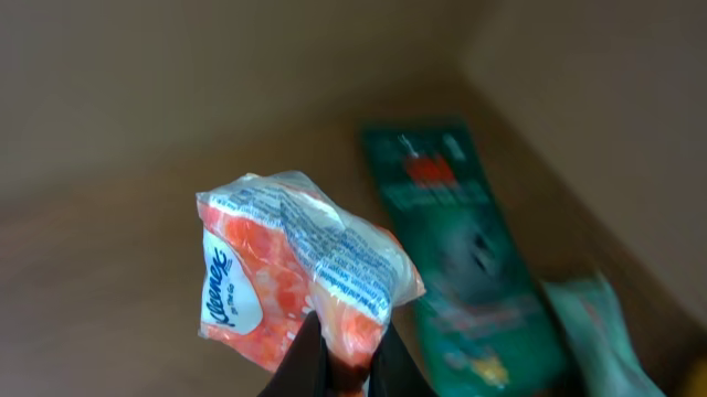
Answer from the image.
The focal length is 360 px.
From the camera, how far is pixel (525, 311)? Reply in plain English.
Depth: 34.6 cm.
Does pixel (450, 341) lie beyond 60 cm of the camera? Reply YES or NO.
NO.
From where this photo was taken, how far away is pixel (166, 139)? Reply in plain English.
33.6 cm or so.
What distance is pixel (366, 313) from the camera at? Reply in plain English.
7.2 cm, roughly.
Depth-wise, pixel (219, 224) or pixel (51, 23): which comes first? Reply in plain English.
Pixel (219, 224) is closest.
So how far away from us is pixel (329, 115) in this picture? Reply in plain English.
The depth is 42.9 cm.
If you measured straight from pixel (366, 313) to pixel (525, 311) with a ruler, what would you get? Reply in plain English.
It's about 33.3 cm.
